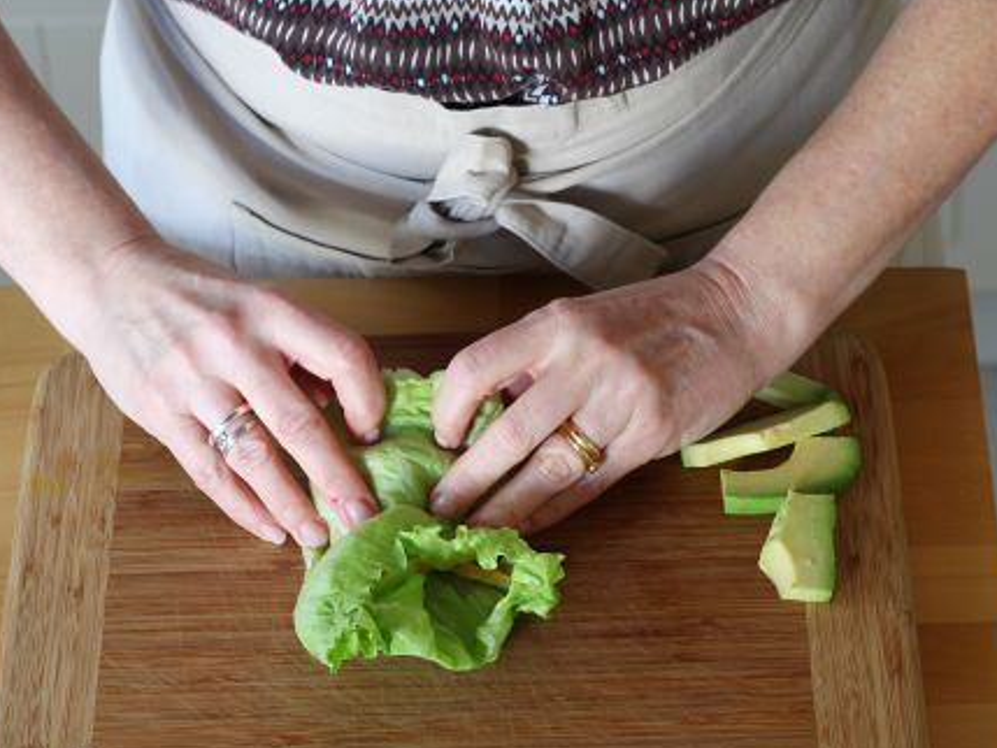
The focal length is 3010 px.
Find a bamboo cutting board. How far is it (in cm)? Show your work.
Pixel: (433, 746)
Endpoints: (1, 670), (921, 705)
Size in the image = sqrt((921 - 1)^2 + (705 - 670)^2) = 921 px
True size: about 39.9 cm
Distance = focal length * true size / size in the image = 3010 * 39.9 / 921 = 130.4 cm
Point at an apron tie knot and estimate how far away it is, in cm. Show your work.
Pixel: (526, 217)
Endpoints: (433, 180), (656, 268)
Size in the image = sqrt((656 - 433)^2 + (268 - 180)^2) = 240 px
True size: about 11.6 cm
Distance = focal length * true size / size in the image = 3010 * 11.6 / 240 = 145.5 cm
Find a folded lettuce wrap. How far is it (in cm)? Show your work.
Pixel: (417, 558)
Endpoints: (412, 372), (421, 658)
Size in the image = sqrt((421 - 412)^2 + (658 - 372)^2) = 286 px
True size: about 12.6 cm
Distance = focal length * true size / size in the image = 3010 * 12.6 / 286 = 132.6 cm
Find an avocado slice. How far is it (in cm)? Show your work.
Pixel: (765, 433)
Endpoints: (682, 458), (847, 410)
Size in the image = sqrt((847 - 682)^2 + (458 - 410)^2) = 172 px
True size: about 8.0 cm
Distance = focal length * true size / size in the image = 3010 * 8.0 / 172 = 140.0 cm
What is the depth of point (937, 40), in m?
1.357
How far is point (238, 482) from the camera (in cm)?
137.4
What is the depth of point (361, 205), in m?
1.477
